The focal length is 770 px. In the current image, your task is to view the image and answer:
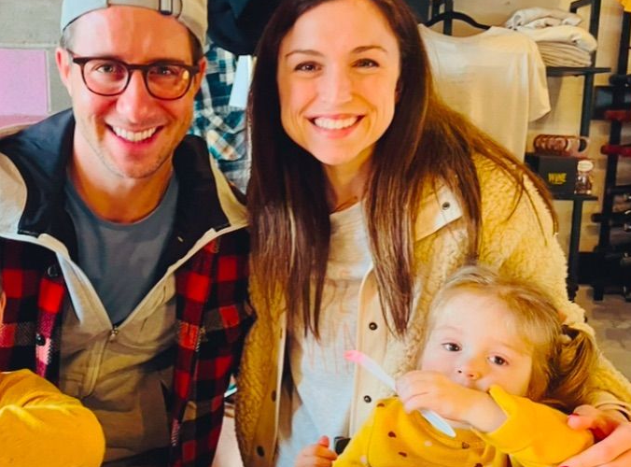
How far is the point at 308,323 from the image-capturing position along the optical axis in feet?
5.70

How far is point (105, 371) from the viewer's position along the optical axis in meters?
1.66

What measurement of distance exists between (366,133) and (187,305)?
536 mm

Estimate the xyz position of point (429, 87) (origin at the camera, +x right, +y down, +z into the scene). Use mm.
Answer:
(252, -324, 1794)

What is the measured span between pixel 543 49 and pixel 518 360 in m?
2.03

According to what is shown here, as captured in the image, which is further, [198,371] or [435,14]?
[435,14]

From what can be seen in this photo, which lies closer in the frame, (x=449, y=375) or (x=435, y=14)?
(x=449, y=375)

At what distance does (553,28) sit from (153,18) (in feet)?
6.71

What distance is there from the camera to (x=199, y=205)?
1.70m

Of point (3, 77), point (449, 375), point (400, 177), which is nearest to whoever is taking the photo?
point (449, 375)

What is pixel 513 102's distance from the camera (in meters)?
2.99

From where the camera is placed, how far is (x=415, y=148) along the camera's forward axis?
1.75m

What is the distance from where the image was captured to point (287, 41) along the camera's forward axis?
5.60 ft

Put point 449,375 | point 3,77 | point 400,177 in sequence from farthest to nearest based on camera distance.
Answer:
1. point 3,77
2. point 400,177
3. point 449,375

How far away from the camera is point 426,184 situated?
1741 millimetres

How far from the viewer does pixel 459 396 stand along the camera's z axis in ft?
4.28

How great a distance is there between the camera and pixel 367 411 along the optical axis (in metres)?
1.71

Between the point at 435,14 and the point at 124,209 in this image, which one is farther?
the point at 435,14

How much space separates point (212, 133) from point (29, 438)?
1.98m

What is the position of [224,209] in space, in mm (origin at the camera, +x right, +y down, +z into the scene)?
(-204, -53, 1728)

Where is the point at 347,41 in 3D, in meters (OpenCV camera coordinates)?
(0.06, -0.39, 1.65)

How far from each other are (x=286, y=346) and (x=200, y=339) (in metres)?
0.22

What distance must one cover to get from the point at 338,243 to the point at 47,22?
199 cm
